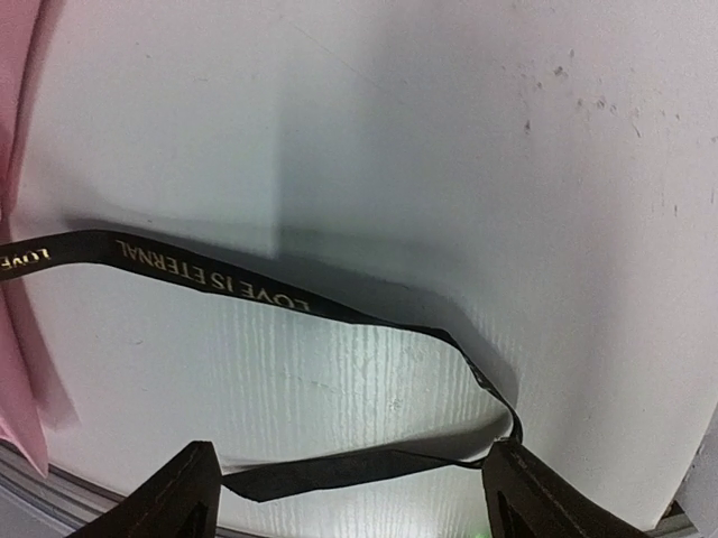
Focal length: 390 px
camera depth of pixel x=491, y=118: 6.1 inches
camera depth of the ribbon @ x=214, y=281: 7.0 inches
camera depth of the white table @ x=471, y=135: 6.2 inches
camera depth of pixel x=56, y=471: 9.9 inches
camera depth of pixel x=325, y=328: 7.3 inches
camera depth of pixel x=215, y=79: 6.5 inches
